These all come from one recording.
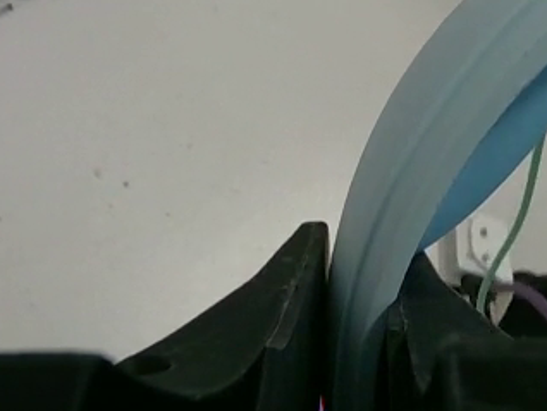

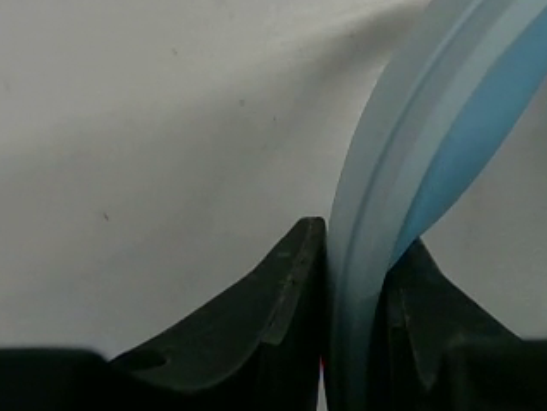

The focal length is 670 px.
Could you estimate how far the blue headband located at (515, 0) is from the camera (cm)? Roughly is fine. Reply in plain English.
Looking through the camera, the blue headband located at (515, 0) is about 10 cm away.
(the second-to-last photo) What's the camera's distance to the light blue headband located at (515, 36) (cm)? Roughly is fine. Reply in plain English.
The light blue headband located at (515, 36) appears at a camera distance of 9 cm.
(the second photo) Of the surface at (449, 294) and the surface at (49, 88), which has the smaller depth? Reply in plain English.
Looking at the surface at (449, 294) and the surface at (49, 88), what sits nearer the lens is the surface at (449, 294).
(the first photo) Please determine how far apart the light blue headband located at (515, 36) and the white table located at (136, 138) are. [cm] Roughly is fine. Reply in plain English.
The direct distance between the light blue headband located at (515, 36) and the white table located at (136, 138) works out to 59 cm.
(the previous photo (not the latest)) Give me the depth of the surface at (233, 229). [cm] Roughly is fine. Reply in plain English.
Seen from the camera, the surface at (233, 229) lies at a depth of 65 cm.
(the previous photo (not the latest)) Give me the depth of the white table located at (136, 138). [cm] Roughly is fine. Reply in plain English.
The camera sees the white table located at (136, 138) at a depth of 66 cm.
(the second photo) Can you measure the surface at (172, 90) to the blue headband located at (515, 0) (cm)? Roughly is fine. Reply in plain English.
The distance separating the surface at (172, 90) and the blue headband located at (515, 0) is roughly 16 cm.
